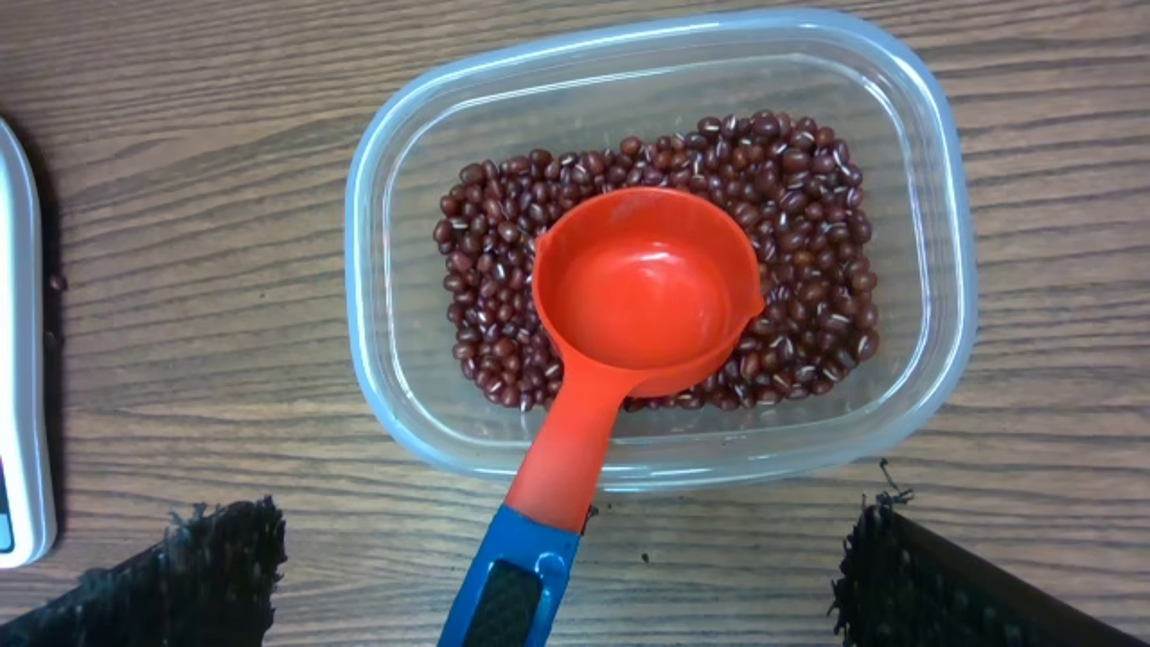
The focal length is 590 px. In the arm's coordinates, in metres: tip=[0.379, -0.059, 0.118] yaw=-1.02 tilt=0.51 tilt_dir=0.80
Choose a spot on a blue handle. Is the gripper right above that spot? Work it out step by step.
Blue handle: pixel (509, 579)
Where the gripper would land: (595, 480)
Error right in the image ≈ -0.018 m
Error up in the image ≈ -0.021 m
Image right, in the arm's axes = (cos(yaw), sin(yaw)) = (cos(-1.02), sin(-1.02)) = (0.523, -0.852)
Image up, in the arm's axes = (-sin(yaw), cos(yaw)) = (0.852, 0.523)
Move = error right × image right + error up × image up = -0.018 × (0.523, -0.852) + (-0.021) × (0.852, 0.523) = (-0.027, 0.004) m
Target = tip + move = (0.379, -0.059) + (-0.027, 0.004) = (0.352, -0.055) m
Distance to move = √((-0.027)² + 0.004²) = 0.027 m
Lined up (within 0.02 m)? 0.027 ≥ 0.02, so no
